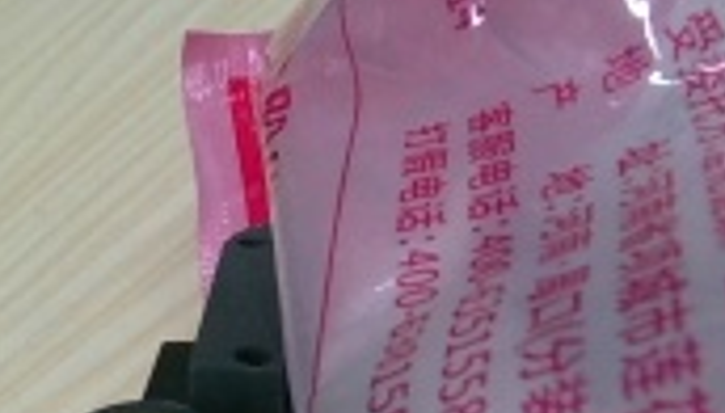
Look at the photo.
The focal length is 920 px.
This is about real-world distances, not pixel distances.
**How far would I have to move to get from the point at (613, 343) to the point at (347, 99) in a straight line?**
5 cm

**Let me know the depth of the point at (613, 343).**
7 cm

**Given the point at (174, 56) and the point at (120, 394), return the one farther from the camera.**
the point at (174, 56)

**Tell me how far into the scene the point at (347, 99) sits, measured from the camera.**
11 cm

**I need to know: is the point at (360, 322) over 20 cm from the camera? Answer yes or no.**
no

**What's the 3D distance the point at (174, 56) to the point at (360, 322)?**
19 cm

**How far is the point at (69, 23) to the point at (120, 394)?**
14 cm

